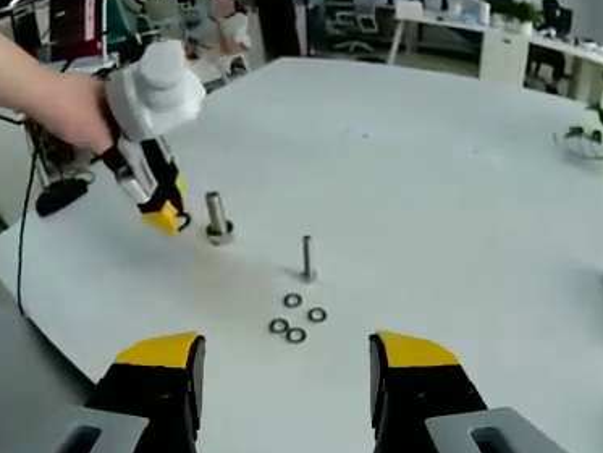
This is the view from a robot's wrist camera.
(1) Point <144, 170> or point <78, 44>: which one is farther away from the camera?
A. point <144, 170>
B. point <78, 44>
Solution: B
(2) Point <62, 253> closer than point <299, 110>?
A. Yes
B. No
Solution: A
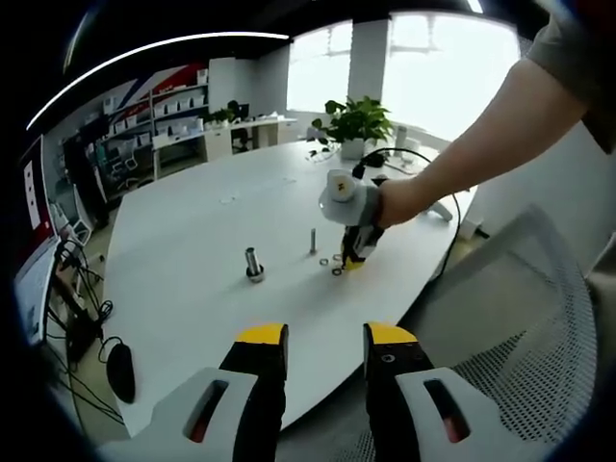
(3) Point <397, 320> or point <259, 198>: which one is farther away from the camera?
A. point <397, 320>
B. point <259, 198>
Solution: B
(4) Point <296, 303> closer than point <191, 83>?
A. No
B. Yes
Solution: B
